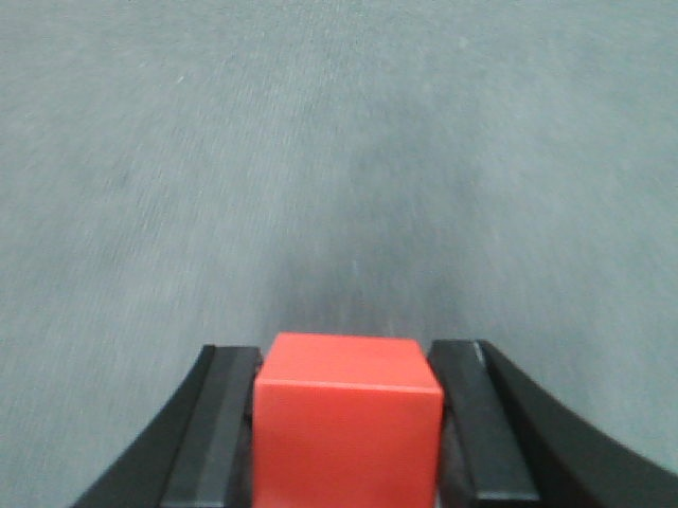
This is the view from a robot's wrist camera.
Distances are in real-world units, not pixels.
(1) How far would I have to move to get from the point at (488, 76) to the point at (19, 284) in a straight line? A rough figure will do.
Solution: around 242 millimeters
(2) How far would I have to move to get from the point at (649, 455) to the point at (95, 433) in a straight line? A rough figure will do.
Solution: around 228 millimeters
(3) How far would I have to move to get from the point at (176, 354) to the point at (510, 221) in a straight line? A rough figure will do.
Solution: around 162 millimeters
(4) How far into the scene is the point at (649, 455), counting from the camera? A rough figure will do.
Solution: around 219 millimeters
